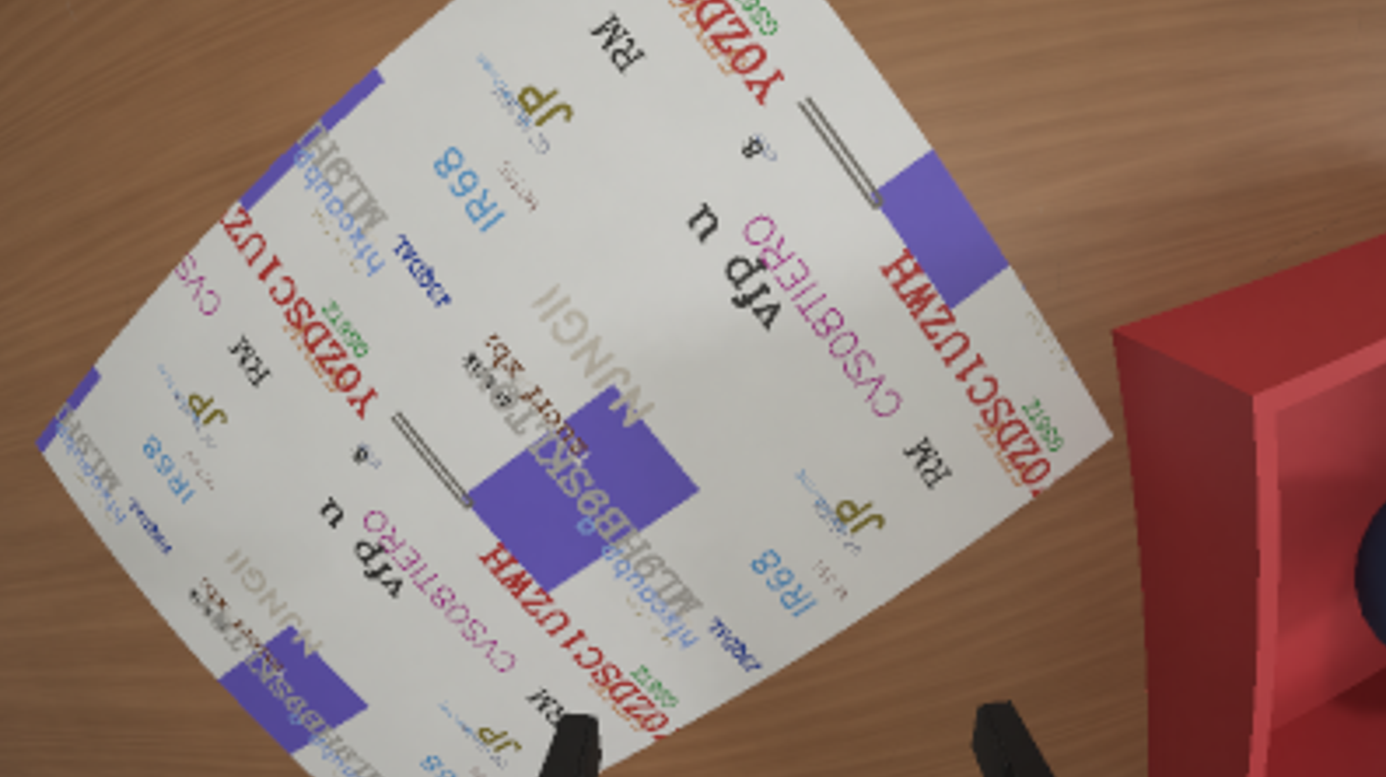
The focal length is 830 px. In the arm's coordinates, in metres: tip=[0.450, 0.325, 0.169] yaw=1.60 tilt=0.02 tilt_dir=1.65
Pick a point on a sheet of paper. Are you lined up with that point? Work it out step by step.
Sheet of paper: pixel (568, 372)
Going straight down, the gripper lands at: (763, 538)
Gap right in the picture ~ -0.053 m
Gap up in the picture ~ 0.050 m
Picture right, in the arm's axes = (cos(yaw), sin(yaw)) = (cos(1.60), sin(1.60)) = (-0.029, 1.000)
Picture up, in the arm's axes = (-sin(yaw), cos(yaw)) = (-1.000, -0.029)
Move = gap right * picture right + gap up * picture up = -0.053 * (-0.029, 1.000) + 0.050 * (-1.000, -0.029) = (-0.048, -0.054) m
Goal = tip + move = (0.450, 0.325) + (-0.048, -0.054) = (0.402, 0.271) m
Distance to move = sqrt((-0.048)**2 + (-0.054)**2) = 0.072 m
Lined up (within 0.02 m)? 0.072 >= 0.02, so no
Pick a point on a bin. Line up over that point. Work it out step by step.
Bin: pixel (1342, 453)
Going straight down, the gripper lands at: (763, 538)
Gap right in the picture ~ 0.201 m
Gap up in the picture ~ 0.013 m
Picture right, in the arm's axes = (cos(yaw), sin(yaw)) = (cos(1.60), sin(1.60)) = (-0.029, 1.000)
Picture up, in the arm's axes = (-sin(yaw), cos(yaw)) = (-1.000, -0.029)
Move = gap right * picture right + gap up * picture up = 0.201 * (-0.029, 1.000) + 0.013 * (-1.000, -0.029) = (-0.019, 0.201) m
Goal = tip + move = (0.450, 0.325) + (-0.019, 0.201) = (0.431, 0.526) m
Distance to move = sqrt((-0.019)**2 + 0.201**2) = 0.202 m
Already lined up (within 0.02 m)? 0.202 >= 0.02, so no
